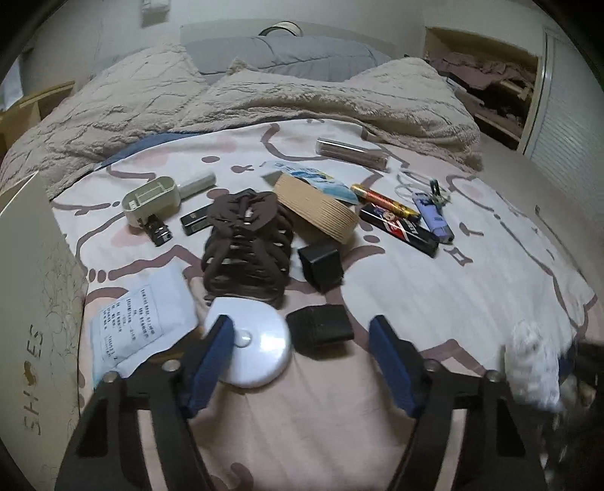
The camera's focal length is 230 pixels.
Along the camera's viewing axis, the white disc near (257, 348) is 11.1 cm out.
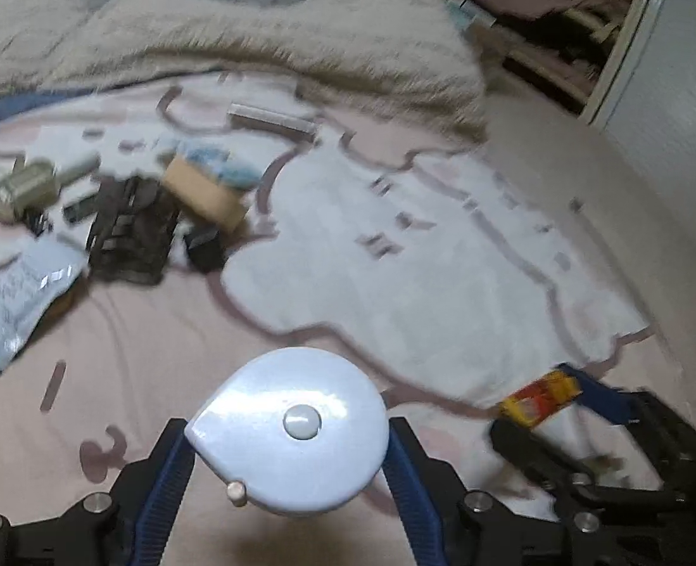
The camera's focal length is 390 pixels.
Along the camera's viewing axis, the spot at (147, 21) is 42.8 cm out.
